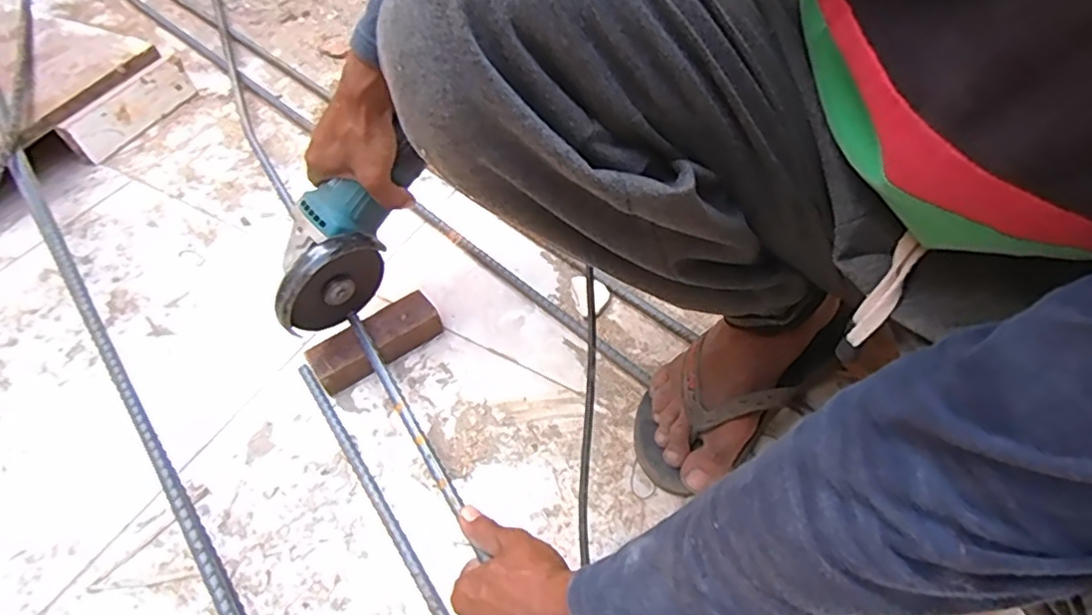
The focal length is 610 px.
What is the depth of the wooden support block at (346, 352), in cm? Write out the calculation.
Opposite edges: (315, 374), (434, 306)
Real size ≈ 13.5 cm
Size in pixels = √((434 − 315)² + (374 − 306)²) = 137 px
Distance from the camera = focal length × real size / size in pixels = 610 × 13.5 / 137 = 60.1 cm
